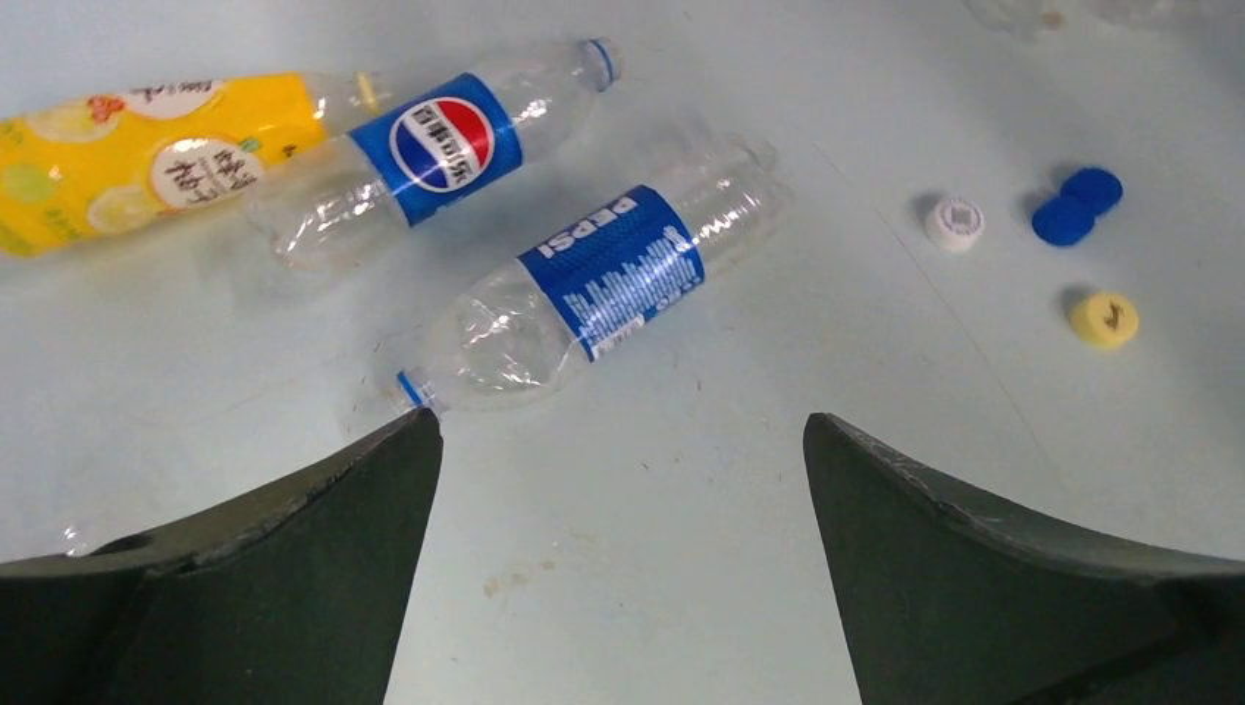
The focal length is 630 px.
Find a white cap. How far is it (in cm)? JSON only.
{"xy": [957, 219], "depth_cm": 37.1}
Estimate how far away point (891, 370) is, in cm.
34.3
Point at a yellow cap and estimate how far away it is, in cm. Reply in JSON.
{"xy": [1104, 319], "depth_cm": 34.3}
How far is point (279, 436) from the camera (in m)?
0.32
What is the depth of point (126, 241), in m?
0.36
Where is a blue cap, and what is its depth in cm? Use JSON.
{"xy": [1065, 216], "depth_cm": 36.6}
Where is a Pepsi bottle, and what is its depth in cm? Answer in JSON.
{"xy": [486, 124], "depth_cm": 33.9}
